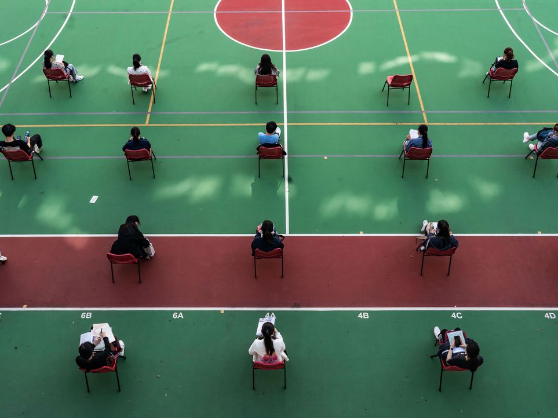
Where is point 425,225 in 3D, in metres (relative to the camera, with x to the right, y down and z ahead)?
(3.15, 0.36, 12.33)

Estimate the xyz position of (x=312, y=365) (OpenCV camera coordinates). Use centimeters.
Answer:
(61, 282, 1036)

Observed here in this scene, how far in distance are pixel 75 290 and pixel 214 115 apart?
6215 mm

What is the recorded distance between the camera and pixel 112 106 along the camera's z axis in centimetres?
1578

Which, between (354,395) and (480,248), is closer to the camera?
(354,395)

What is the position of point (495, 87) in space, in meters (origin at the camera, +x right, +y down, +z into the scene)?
(6.15, -3.44, 16.27)

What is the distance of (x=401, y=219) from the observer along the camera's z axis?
12.8 meters

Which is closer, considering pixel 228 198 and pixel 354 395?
pixel 354 395

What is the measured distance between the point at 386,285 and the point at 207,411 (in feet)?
14.0

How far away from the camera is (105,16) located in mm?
19136

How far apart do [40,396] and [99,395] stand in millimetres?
1024

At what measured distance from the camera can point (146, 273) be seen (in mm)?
11834

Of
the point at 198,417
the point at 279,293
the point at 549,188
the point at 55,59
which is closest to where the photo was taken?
the point at 198,417

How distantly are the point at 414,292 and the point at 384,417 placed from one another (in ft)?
9.06

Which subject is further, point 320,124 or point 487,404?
point 320,124

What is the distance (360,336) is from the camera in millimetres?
10771

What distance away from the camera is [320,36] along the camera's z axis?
1819 cm

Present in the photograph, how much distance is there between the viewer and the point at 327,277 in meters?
11.7

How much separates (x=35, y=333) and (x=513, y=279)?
31.1ft

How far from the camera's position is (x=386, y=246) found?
1227 cm

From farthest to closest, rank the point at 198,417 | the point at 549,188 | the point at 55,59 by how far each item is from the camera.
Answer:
the point at 55,59 > the point at 549,188 > the point at 198,417

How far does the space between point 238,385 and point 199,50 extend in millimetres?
11118

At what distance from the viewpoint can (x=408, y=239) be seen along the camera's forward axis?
12408mm
